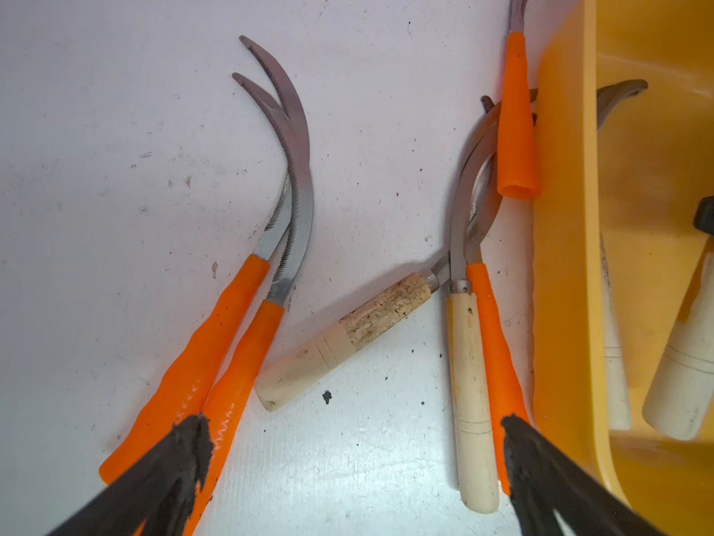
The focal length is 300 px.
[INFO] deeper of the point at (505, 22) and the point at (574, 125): point at (505, 22)
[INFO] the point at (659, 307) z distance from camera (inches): 9.5
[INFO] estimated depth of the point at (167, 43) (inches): 8.8
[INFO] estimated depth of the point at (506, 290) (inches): 9.3
